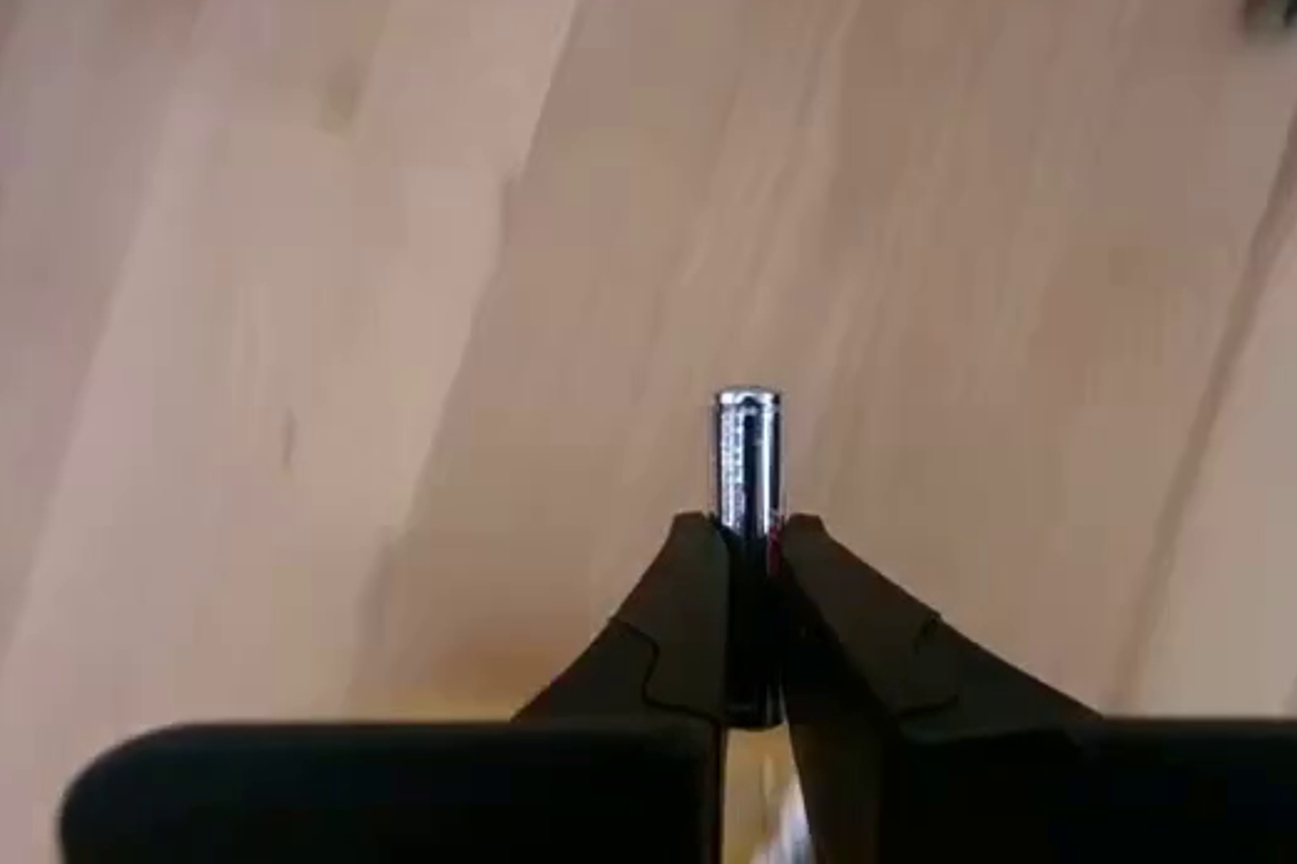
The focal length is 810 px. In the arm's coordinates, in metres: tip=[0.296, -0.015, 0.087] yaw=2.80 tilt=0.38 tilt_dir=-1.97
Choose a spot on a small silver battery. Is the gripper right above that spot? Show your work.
Small silver battery: pixel (743, 466)
Going straight down, the gripper lands at: (709, 511)
Gap right in the picture ≈ -0.003 m
Gap up in the picture ≈ 0.014 m
Picture right, in the arm's axes = (cos(yaw), sin(yaw)) = (cos(2.80), sin(2.80)) = (-0.942, 0.335)
Picture up, in the arm's axes = (-sin(yaw), cos(yaw)) = (-0.335, -0.942)
Move = gap right · picture right + gap up · picture up = -0.003 · (-0.942, 0.335) + 0.014 · (-0.335, -0.942) = (-0.002, -0.014) m
Goal = tip + move = (0.296, -0.015) + (-0.002, -0.014) = (0.294, -0.029) m
Distance to move = √((-0.002)² + (-0.014)²) = 0.014 m
Lined up (within 0.02 m)? 0.014 < 0.02, so yes
